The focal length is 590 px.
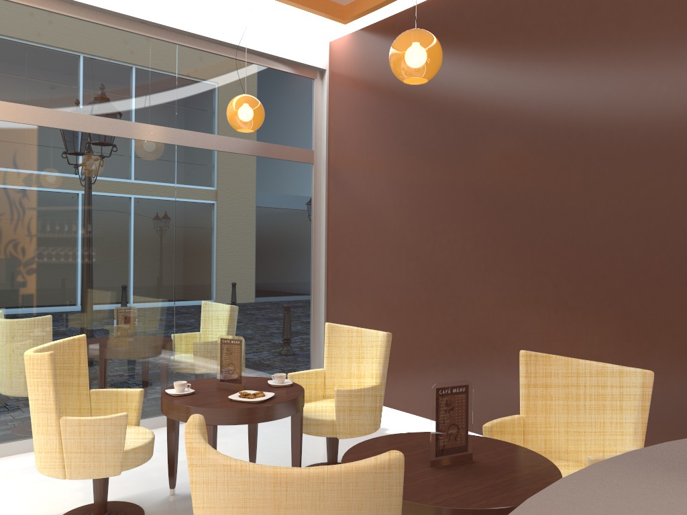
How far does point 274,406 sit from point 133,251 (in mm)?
2371

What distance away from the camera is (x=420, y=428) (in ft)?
17.3

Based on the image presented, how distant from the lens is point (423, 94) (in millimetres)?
5294

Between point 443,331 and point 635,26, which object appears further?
point 443,331

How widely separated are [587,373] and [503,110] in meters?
2.30

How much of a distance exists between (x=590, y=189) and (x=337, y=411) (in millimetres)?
2225

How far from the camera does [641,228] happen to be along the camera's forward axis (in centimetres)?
367

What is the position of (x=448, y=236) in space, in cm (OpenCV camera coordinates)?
(89, -18, 505)

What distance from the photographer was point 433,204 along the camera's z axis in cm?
519

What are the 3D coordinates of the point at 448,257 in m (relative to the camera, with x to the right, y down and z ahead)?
(0.89, 0.00, 5.05)

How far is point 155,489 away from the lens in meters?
3.85

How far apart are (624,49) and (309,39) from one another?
3.33 metres

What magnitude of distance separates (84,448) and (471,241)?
10.4 ft

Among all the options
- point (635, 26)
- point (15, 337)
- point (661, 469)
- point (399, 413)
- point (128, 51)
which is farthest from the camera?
point (399, 413)

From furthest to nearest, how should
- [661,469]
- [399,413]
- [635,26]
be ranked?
[399,413] > [635,26] > [661,469]

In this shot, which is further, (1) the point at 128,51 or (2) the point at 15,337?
(1) the point at 128,51

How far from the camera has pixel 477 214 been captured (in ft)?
15.8

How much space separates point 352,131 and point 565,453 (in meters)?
3.86

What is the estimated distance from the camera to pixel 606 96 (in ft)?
12.7

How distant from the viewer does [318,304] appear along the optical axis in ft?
20.8

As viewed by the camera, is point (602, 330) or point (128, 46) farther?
point (128, 46)

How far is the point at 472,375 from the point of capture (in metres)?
4.83

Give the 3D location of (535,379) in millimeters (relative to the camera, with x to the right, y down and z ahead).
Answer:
(1031, 659, 3202)
